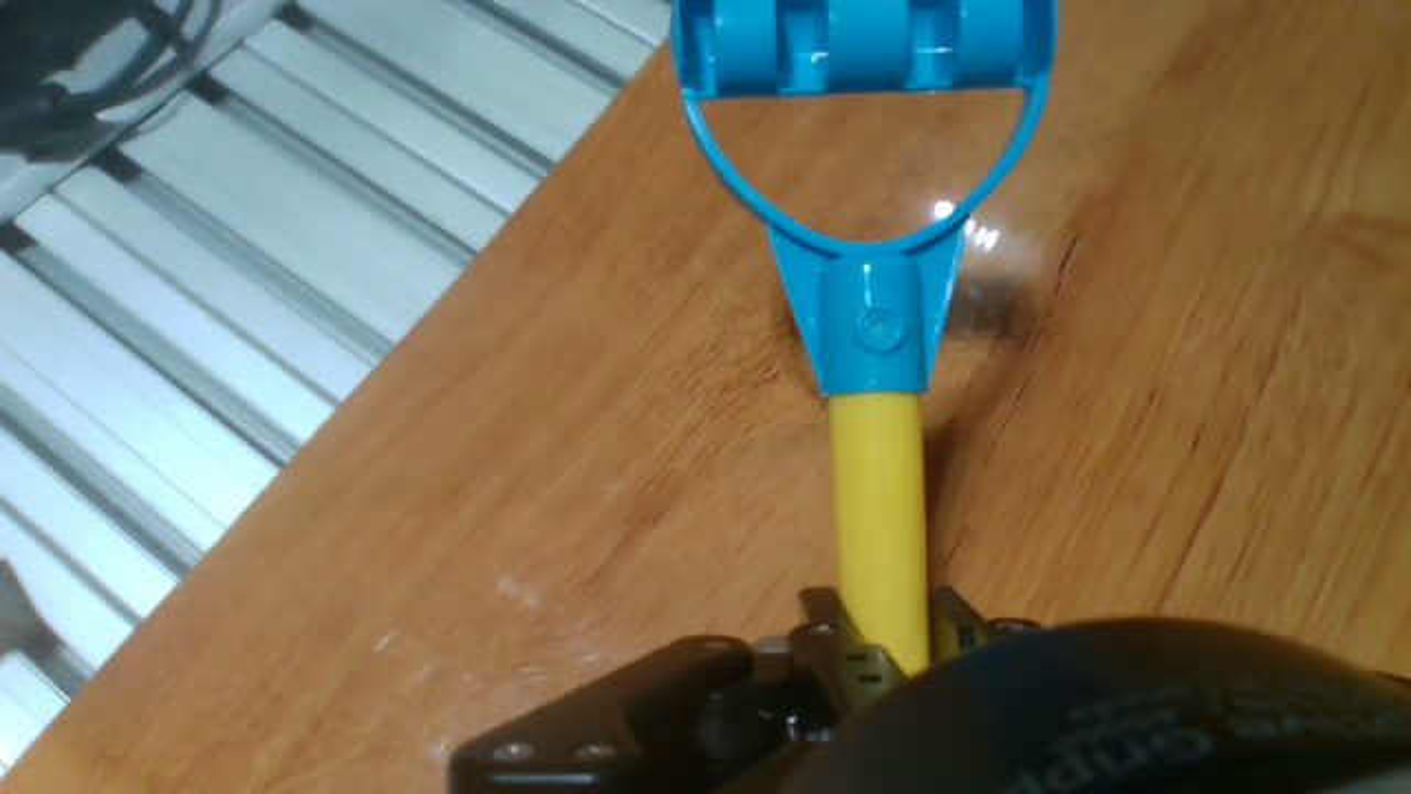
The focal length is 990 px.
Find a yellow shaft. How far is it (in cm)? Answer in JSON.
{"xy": [878, 477], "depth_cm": 17.0}
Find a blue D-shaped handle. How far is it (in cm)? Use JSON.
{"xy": [854, 307], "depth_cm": 17.2}
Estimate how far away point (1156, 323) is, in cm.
33.4
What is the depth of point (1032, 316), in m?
0.337
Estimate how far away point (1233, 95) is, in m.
0.364
